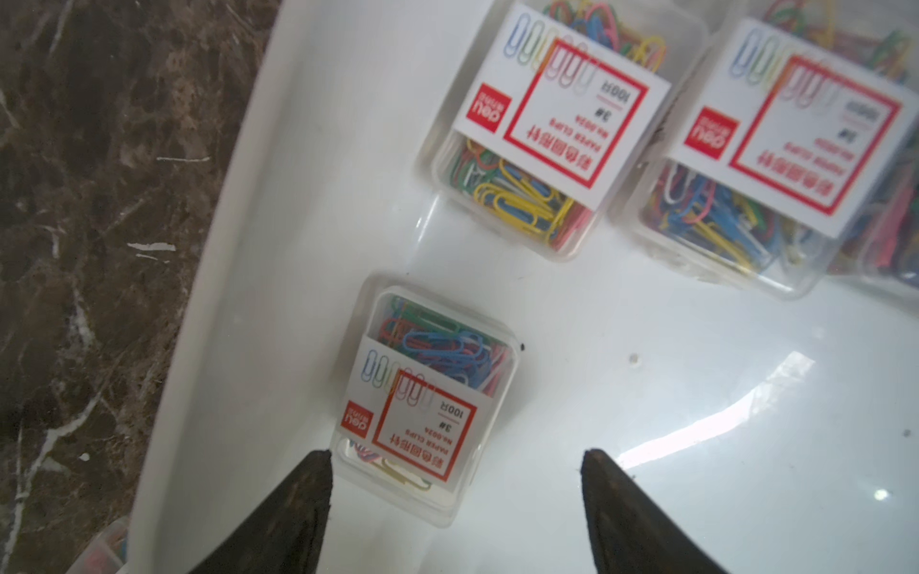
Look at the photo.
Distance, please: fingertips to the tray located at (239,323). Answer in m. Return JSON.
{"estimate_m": 0.117}
